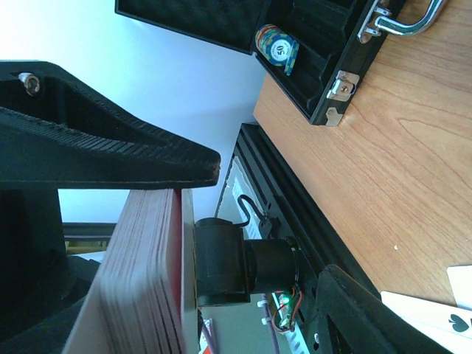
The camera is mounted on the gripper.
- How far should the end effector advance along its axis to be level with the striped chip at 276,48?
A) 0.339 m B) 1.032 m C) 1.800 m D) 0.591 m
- A
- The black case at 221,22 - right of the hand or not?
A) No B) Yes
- A
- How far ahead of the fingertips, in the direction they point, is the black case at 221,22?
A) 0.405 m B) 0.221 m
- A
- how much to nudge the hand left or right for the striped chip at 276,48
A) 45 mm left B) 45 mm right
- B
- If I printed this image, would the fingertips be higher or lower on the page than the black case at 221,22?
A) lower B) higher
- A
